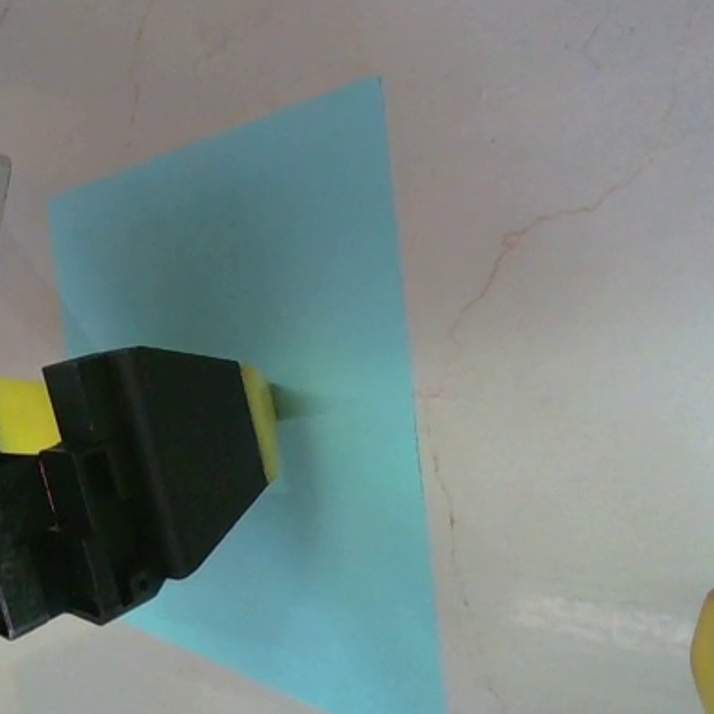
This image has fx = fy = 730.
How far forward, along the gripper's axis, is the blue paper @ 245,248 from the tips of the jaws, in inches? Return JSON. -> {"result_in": 6.2}
